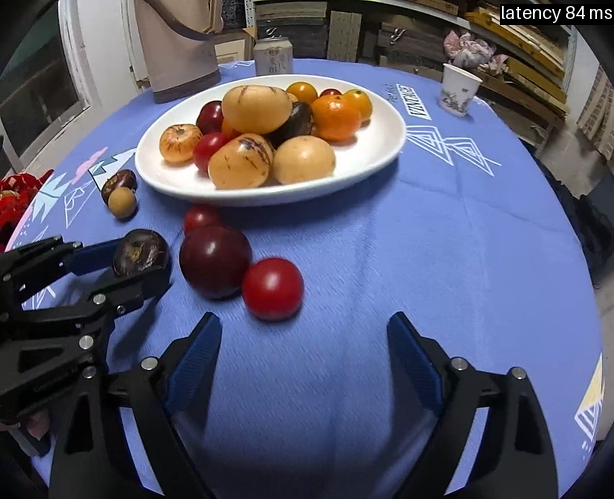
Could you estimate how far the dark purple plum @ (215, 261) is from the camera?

10.8 centimetres

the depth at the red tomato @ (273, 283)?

10.5 centimetres

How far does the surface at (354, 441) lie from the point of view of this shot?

8.4 centimetres

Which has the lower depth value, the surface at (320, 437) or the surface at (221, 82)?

the surface at (320, 437)

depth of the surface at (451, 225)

15.4 centimetres

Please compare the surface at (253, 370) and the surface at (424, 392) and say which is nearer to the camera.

the surface at (424, 392)

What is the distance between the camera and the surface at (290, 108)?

13.2 centimetres

